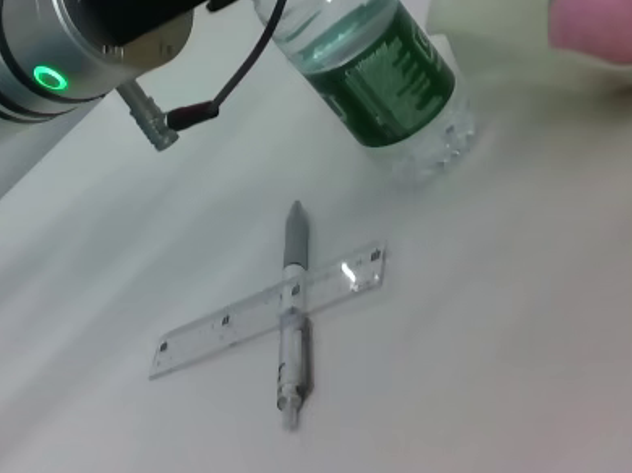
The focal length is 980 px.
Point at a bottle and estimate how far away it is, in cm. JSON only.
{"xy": [344, 29], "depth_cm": 45.4}
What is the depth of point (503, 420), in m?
0.36
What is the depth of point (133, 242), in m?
0.65
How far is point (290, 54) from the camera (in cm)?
46.9
